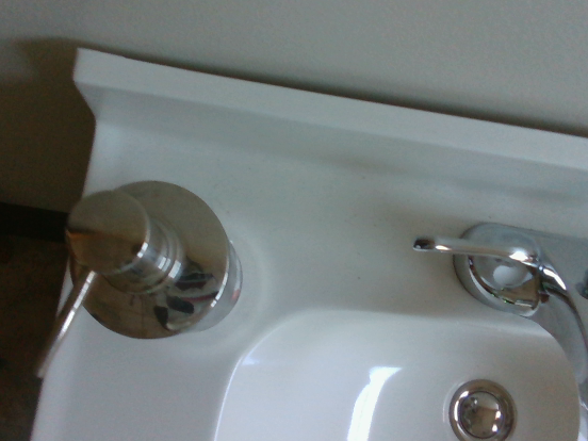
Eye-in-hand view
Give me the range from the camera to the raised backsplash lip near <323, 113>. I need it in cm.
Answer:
The camera is 37.5 centimeters from the raised backsplash lip near <323, 113>.
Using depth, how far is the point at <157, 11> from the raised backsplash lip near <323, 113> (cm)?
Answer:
They're about 10.8 centimeters apart.
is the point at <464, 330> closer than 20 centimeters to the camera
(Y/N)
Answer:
N.
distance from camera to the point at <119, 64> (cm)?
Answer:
Somewhere near 36.7 centimeters.
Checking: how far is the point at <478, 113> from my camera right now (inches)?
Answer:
15.7 inches or so.
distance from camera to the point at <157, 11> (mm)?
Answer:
The depth is 332 millimeters.
